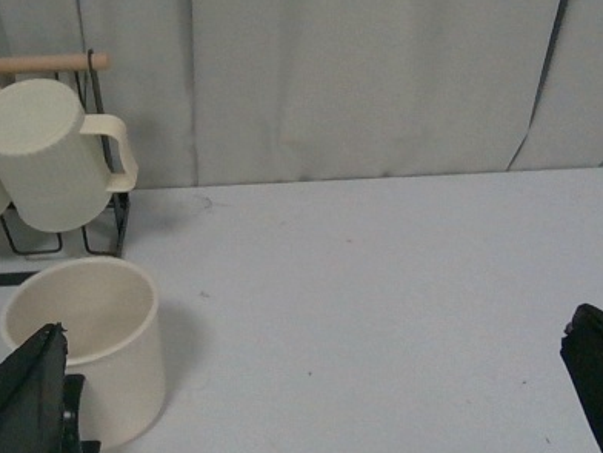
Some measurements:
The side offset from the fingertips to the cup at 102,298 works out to 4.1 in left.
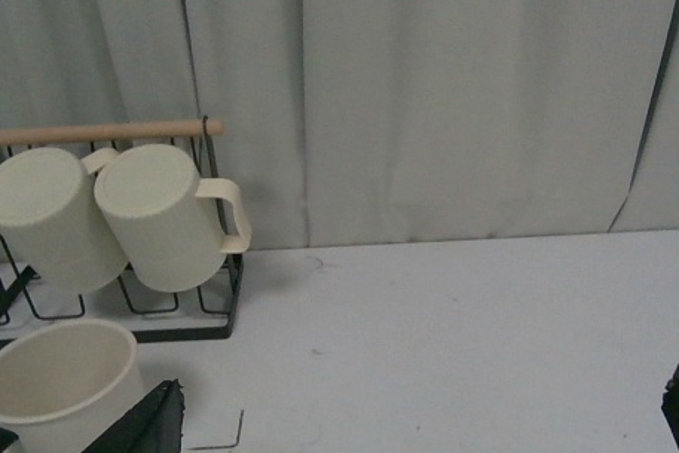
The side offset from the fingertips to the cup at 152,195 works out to 6.0 in left.
